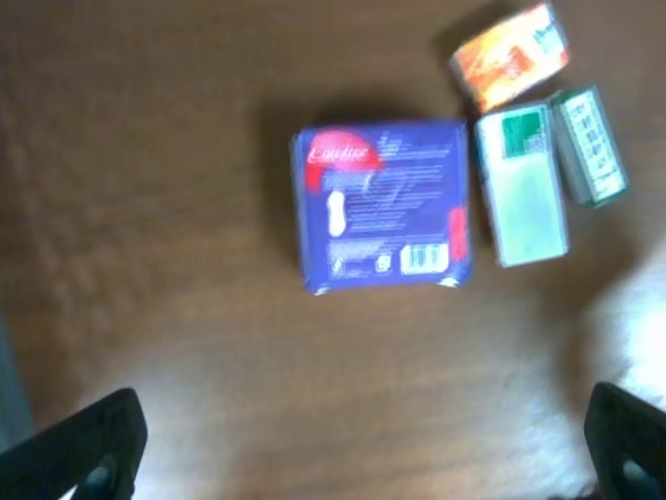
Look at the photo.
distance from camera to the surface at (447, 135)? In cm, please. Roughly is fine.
about 32 cm
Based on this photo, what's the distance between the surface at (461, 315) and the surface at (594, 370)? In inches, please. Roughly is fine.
about 5 in
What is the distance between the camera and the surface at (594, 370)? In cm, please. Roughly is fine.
about 39 cm
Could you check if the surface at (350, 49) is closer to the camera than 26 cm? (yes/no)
no
